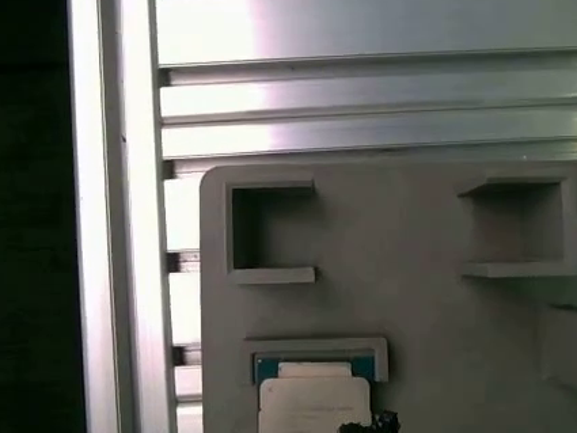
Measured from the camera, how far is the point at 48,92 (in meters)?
1.10

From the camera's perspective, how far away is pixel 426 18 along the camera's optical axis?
0.23 metres

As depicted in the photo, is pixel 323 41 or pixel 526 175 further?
pixel 323 41

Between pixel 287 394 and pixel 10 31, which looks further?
pixel 10 31

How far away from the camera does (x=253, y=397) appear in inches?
8.70

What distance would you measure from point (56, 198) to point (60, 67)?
0.26 metres

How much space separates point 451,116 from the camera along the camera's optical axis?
23.2 cm

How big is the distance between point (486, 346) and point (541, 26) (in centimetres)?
14.2

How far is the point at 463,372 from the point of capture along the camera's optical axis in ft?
0.71

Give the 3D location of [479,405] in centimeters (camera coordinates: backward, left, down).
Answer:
(-21.7, -8.0, 7.9)

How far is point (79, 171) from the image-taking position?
236mm

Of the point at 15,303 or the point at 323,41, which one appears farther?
the point at 15,303

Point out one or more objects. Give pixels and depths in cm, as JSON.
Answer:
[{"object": "fixture", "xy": [440, 310], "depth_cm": 22.0}, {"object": "cpu", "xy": [306, 426], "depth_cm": 20.4}]

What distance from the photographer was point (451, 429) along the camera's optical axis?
0.22 meters

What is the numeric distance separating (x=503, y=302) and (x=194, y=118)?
0.503 ft

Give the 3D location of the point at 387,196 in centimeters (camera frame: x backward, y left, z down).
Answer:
(-22.5, -4.2, -0.8)

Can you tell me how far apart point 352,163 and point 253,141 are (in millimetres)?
44

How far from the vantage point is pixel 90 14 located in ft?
0.79
